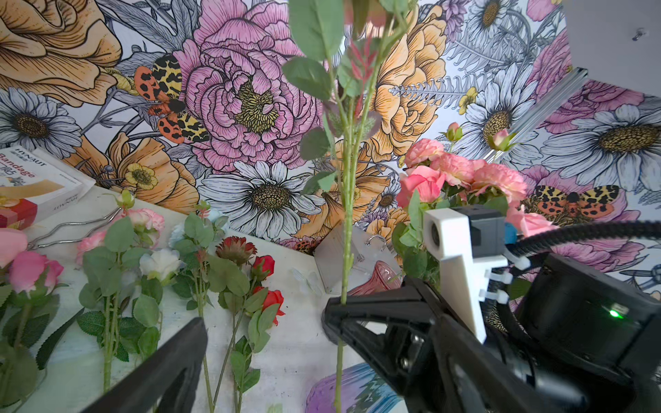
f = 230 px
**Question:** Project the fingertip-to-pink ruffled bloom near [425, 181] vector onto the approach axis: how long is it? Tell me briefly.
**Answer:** About 10.9 inches.

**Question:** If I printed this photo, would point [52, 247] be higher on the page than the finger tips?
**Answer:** Yes.

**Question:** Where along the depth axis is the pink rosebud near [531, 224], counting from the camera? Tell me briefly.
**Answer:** Maybe 11.4 inches.

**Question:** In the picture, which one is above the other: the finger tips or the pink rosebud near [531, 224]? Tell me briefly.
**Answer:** In the picture, the pink rosebud near [531, 224] is above the finger tips.

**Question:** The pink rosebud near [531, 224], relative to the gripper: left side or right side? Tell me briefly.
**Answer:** I'd say right.

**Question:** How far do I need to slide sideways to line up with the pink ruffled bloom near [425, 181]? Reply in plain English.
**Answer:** 6.4 inches right to line up with the pink ruffled bloom near [425, 181].

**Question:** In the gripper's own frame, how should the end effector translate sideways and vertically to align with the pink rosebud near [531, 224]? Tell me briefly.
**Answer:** Move the gripper 10.2 inches right and 2.7 inches down.

